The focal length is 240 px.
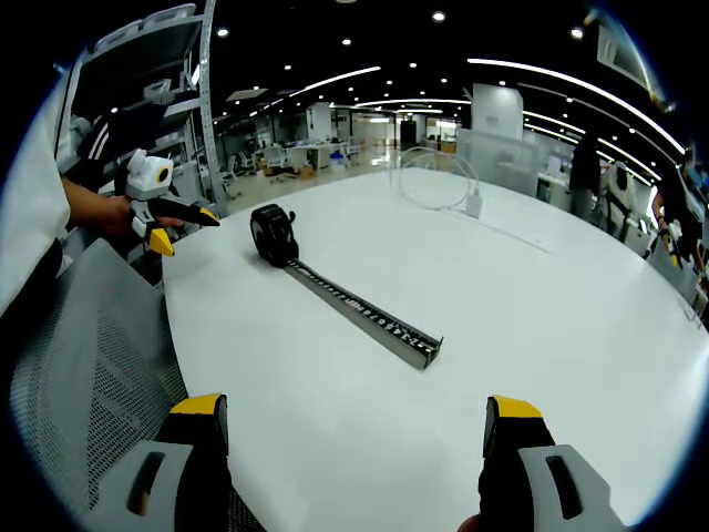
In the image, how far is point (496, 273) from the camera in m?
0.299

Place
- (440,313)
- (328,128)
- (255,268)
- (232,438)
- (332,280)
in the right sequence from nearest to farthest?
(232,438)
(440,313)
(332,280)
(255,268)
(328,128)

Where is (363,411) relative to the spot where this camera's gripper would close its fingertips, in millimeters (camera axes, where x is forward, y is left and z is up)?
(35, 0, -38)

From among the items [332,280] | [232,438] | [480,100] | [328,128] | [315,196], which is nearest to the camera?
[232,438]

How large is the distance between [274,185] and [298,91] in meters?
2.904

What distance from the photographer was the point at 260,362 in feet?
0.646

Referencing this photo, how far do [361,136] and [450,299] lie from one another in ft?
19.435

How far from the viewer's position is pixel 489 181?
97.4 centimetres

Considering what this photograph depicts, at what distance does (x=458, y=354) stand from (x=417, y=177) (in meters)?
0.766

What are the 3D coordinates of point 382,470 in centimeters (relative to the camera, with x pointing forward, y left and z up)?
(12.1, -1.7, -12.8)

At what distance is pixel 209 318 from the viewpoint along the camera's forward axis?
24.4cm

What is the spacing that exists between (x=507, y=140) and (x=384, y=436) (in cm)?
131.4

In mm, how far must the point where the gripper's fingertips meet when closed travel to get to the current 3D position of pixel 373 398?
54

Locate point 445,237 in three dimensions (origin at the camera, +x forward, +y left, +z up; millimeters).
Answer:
(388, -154, 77)

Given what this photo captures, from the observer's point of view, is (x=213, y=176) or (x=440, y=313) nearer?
(x=440, y=313)

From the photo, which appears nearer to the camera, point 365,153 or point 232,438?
point 232,438

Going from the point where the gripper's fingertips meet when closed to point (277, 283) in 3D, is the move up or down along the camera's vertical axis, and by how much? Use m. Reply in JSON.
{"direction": "up", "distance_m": 0.060}

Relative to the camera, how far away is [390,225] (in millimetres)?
431

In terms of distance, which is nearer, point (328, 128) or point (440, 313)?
point (440, 313)

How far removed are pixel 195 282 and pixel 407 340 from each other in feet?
1.063

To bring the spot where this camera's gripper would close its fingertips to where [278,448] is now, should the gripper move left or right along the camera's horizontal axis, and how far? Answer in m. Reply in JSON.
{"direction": "left", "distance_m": 0.062}

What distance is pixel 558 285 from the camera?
27.1cm

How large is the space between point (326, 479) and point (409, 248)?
12.61 inches

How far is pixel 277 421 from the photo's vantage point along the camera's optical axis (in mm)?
151

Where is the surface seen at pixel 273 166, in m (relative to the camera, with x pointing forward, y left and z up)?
(4.173, 1.739, 2.354)

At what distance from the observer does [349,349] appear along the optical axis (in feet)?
0.692

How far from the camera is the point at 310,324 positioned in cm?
23.8
